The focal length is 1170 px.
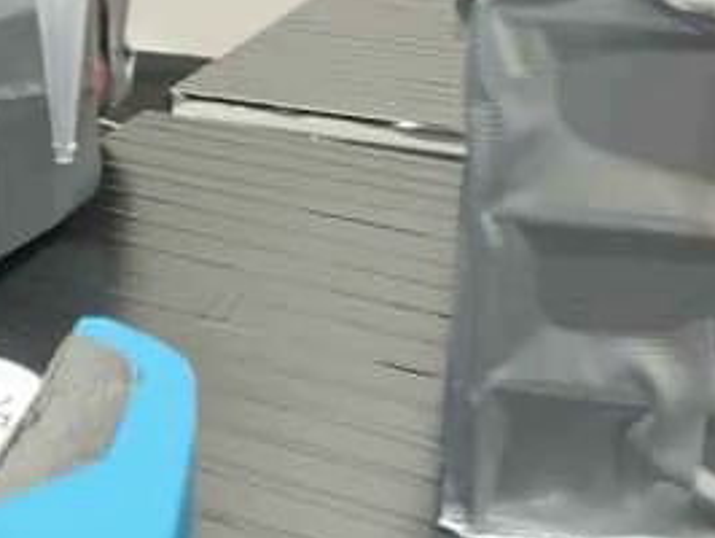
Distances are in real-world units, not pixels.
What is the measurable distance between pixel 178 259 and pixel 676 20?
0.653ft

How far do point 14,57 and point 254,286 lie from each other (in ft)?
0.31

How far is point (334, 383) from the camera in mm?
297

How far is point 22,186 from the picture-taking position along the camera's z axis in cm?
34.3

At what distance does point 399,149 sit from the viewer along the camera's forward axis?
18.26 inches

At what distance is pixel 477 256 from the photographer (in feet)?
0.72

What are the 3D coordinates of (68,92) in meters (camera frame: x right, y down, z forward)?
(-0.061, -0.038, 0.246)

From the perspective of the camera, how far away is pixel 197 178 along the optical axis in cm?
42.1

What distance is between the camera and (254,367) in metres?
0.30

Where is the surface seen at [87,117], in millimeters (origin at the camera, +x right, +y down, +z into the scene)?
(-86, -48, 367)

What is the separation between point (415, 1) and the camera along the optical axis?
706mm

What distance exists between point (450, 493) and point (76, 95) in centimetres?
11.5

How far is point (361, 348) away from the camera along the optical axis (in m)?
0.31

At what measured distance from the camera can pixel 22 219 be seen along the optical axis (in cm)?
34.8

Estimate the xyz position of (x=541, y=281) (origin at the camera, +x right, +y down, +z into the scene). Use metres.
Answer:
(0.034, 0.002, 0.219)

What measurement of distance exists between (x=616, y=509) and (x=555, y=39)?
0.10 meters
